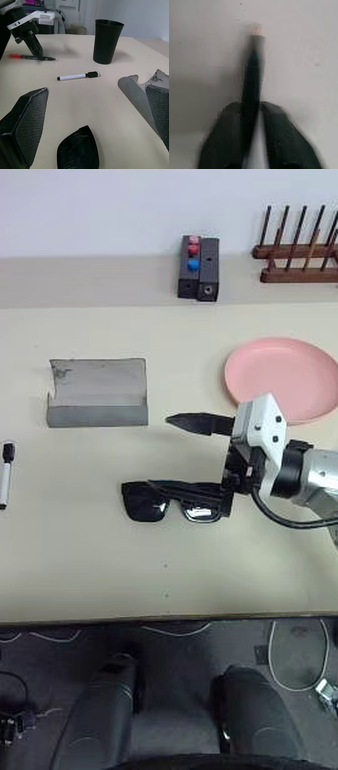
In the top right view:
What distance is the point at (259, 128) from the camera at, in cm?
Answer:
It's 9.5 centimetres away.
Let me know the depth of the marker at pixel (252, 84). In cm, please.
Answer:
The depth is 9.7 centimetres.
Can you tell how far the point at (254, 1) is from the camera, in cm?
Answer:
It's 9.9 centimetres away.
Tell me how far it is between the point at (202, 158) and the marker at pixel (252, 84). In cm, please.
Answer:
Close to 4.7 centimetres.
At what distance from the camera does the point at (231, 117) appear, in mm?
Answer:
I'd say 77 millimetres.
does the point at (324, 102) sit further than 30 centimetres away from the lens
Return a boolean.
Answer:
False
